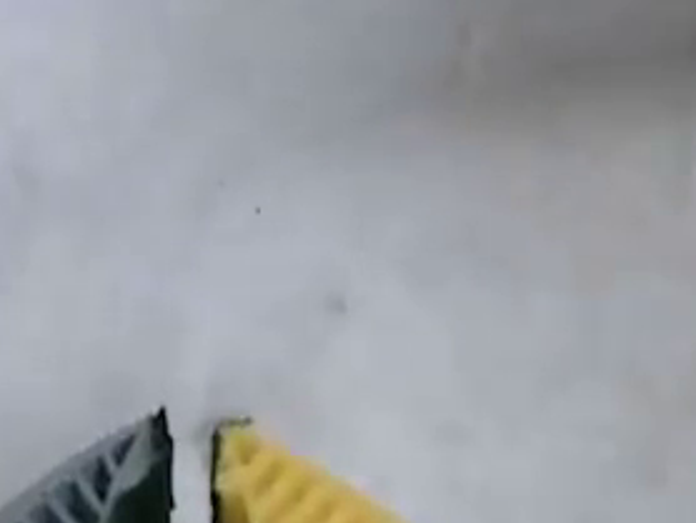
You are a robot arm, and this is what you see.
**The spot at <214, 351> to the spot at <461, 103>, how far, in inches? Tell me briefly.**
approx 2.0 inches

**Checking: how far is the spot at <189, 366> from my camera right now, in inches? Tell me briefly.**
It's roughly 6.3 inches from the lens.

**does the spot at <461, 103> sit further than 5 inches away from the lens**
Yes.

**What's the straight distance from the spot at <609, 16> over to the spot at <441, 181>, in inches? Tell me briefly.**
I get 1.4 inches.

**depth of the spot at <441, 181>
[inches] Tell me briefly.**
The camera is 6.5 inches from the spot at <441, 181>.

